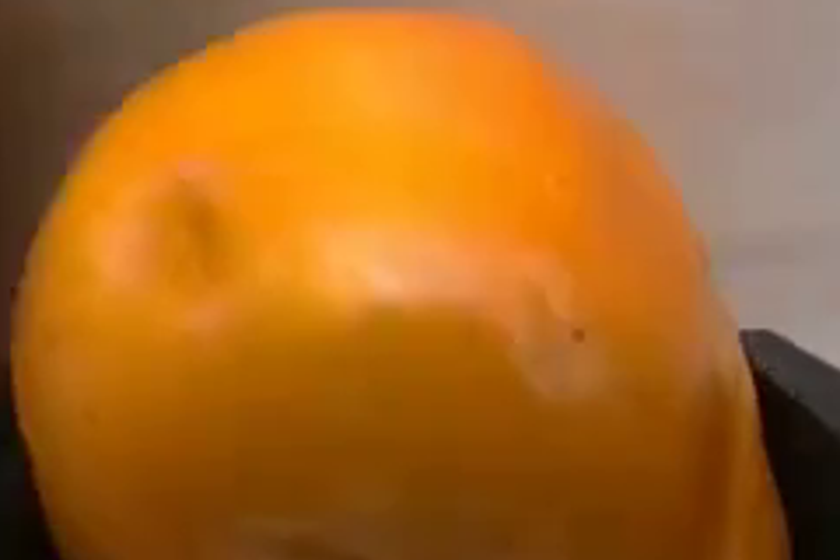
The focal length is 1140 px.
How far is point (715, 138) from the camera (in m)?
0.13
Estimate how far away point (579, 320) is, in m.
0.07
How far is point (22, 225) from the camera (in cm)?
15.1
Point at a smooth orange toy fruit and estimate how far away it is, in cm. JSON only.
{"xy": [393, 418], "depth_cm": 7.2}
